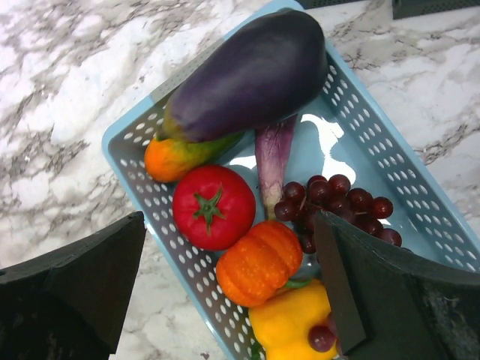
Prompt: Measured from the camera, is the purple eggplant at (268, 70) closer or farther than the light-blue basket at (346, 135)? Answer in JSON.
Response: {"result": "closer"}

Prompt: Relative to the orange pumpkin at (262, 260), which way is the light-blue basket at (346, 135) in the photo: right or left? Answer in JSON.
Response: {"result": "right"}

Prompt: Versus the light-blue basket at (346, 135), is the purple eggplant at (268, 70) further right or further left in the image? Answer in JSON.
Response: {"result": "left"}

